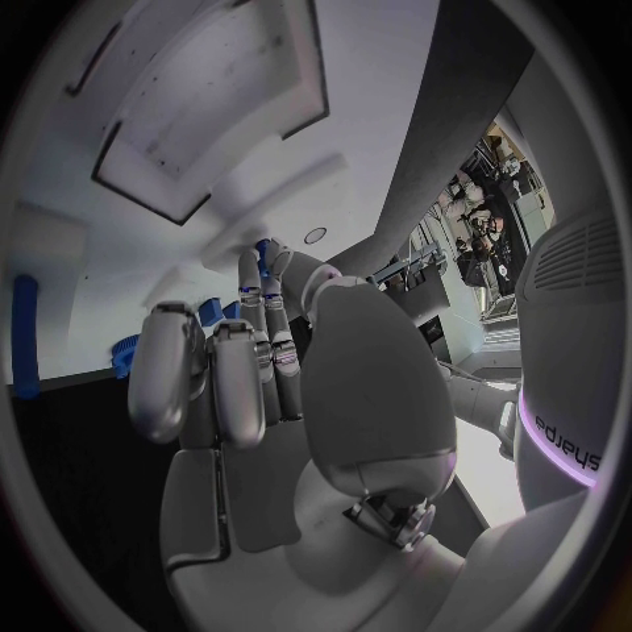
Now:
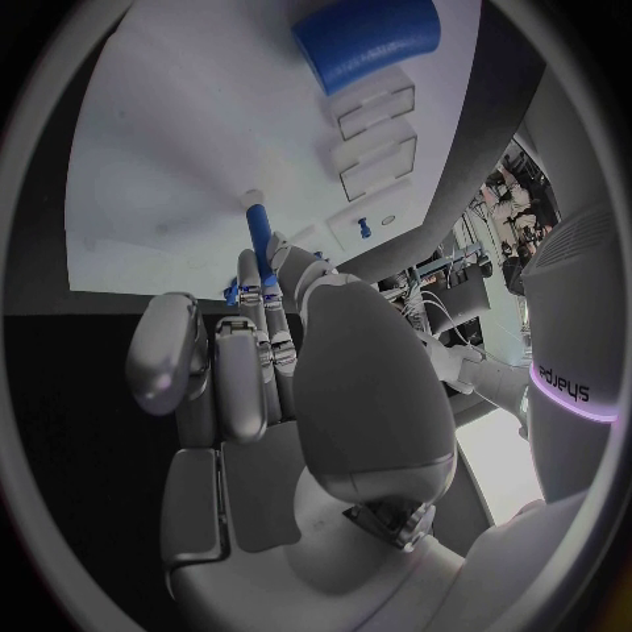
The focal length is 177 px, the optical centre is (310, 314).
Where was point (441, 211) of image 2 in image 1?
[400, 214]
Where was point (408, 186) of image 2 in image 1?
[343, 173]
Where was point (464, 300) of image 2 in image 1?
[423, 301]
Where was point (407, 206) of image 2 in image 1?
[347, 210]
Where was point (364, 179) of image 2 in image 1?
[196, 167]
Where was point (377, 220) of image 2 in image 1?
[296, 239]
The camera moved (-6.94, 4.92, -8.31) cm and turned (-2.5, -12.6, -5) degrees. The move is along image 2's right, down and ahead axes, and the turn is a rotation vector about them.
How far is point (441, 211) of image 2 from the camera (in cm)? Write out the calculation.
In image 1: (400, 214)
Lens distortion: too large to triangulate
Depth ≈ 27.0 cm
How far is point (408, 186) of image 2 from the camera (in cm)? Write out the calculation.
In image 1: (343, 173)
Lens distortion: too large to triangulate
Depth ≈ 17.4 cm
